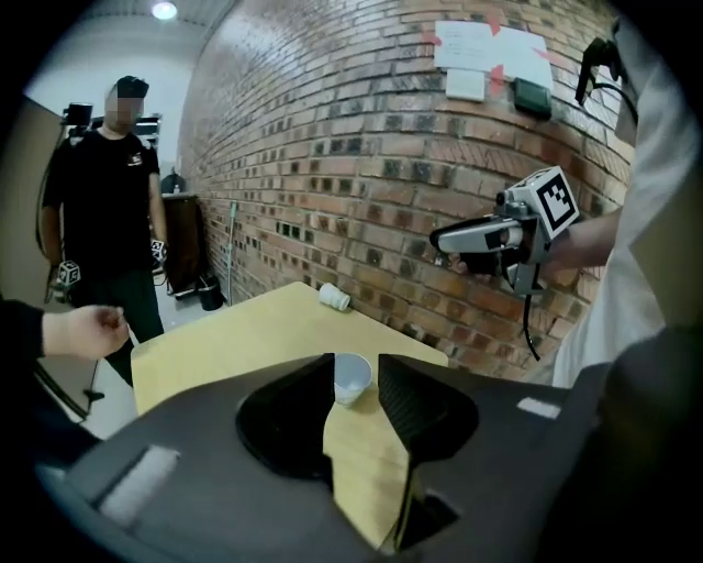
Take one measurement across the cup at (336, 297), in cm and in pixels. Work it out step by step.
Real size ≈ 9.9 cm
Edges: (320, 291), (348, 302)
Apparent size = √((348 − 320)² + (302 − 291)²) = 30 px
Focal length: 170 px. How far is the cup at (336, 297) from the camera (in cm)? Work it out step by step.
Distance = focal length × real size ÷ apparent size = 170 × 9.9 ÷ 30 = 56.1 cm
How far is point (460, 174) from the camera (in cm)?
29.8
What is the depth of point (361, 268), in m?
0.505
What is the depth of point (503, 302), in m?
0.319
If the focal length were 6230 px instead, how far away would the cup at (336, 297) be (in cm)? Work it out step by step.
Distance = focal length × real size ÷ apparent size = 6230 × 9.9 ÷ 30 = 2055.9 cm
